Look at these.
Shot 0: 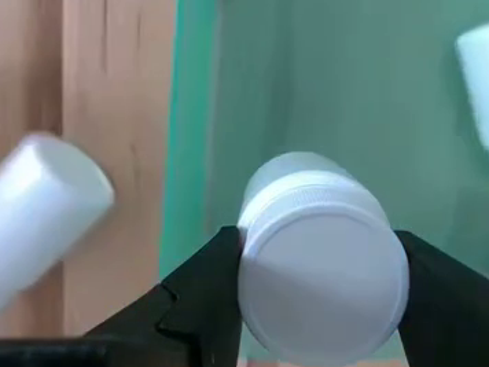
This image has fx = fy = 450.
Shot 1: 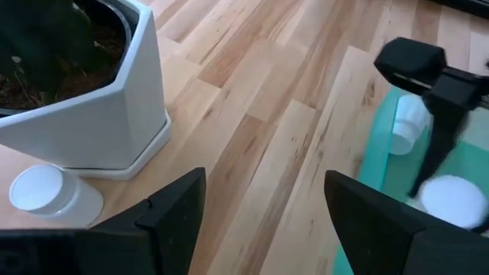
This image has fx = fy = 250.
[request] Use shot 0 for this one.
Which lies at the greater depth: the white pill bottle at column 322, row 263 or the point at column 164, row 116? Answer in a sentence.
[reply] Looking at the white pill bottle at column 322, row 263 and the point at column 164, row 116, the one further back is the point at column 164, row 116.
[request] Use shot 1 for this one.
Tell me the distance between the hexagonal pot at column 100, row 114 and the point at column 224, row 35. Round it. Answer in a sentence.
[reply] Going straight from the hexagonal pot at column 100, row 114 to the point at column 224, row 35 covers 26cm.
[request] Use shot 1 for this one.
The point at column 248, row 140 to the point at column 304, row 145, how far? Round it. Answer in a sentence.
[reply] A string stretched from the point at column 248, row 140 to the point at column 304, row 145 would measure 7cm.
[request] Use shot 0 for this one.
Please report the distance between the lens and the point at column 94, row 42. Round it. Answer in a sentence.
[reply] The camera sees the point at column 94, row 42 at a depth of 19cm.
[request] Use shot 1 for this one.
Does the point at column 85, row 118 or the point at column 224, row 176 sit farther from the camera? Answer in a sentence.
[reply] Seen from the camera, of the point at column 85, row 118 and the point at column 224, row 176 the further one is the point at column 224, row 176.
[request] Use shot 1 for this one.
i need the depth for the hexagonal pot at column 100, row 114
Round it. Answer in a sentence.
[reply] Looking through the camera, the hexagonal pot at column 100, row 114 is about 16cm away.
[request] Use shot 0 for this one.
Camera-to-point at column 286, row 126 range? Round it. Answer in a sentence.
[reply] The picture puts the point at column 286, row 126 at a depth of 20cm.
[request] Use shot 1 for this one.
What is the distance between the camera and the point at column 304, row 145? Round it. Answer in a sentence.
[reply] The scene depth at the point at column 304, row 145 is 30cm.
